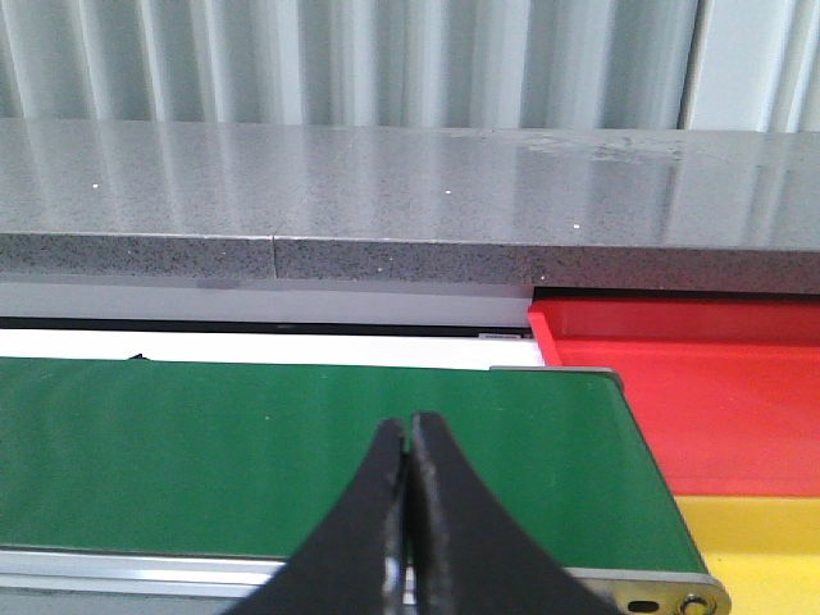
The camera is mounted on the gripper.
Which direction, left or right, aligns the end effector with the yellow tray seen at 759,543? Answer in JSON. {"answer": "right"}
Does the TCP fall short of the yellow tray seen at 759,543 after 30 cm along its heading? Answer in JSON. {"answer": false}
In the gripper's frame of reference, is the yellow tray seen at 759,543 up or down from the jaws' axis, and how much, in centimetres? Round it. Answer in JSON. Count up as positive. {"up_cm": -17}
